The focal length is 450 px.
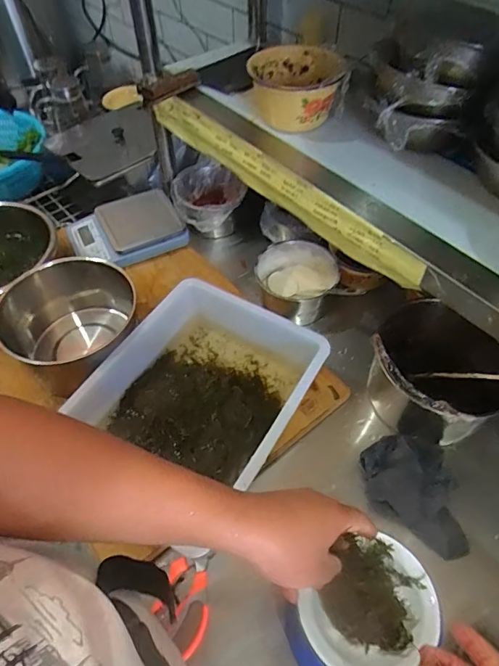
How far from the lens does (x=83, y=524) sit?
1.076 ft

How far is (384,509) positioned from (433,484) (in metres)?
0.077

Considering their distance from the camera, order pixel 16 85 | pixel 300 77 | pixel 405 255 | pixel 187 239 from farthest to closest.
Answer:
pixel 16 85, pixel 187 239, pixel 300 77, pixel 405 255

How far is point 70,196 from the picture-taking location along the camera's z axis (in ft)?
3.801

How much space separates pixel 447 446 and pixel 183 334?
466 mm

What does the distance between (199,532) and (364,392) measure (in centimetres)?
48.7

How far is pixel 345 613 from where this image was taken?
1.414 ft

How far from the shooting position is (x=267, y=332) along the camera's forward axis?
758 millimetres

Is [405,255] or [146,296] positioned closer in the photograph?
[405,255]

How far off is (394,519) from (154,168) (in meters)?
0.884

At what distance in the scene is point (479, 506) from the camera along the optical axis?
2.120ft

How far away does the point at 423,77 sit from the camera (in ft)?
1.824

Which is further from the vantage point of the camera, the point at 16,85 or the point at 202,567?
the point at 16,85

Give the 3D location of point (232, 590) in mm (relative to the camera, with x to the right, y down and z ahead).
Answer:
(-23, 344, 598)

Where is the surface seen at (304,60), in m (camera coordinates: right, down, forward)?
(0.091, -0.452, 0.744)

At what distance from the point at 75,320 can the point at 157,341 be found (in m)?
0.187

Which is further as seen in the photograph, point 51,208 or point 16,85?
point 16,85

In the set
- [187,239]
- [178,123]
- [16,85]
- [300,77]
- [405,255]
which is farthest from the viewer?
[16,85]

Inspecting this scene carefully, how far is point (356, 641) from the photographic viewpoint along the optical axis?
0.432 metres

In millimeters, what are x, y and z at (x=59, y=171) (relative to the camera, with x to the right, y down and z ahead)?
(-465, -396, 1099)

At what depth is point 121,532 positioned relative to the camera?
0.338 metres

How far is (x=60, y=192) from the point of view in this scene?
3.754 ft

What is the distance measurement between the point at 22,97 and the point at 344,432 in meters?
1.585
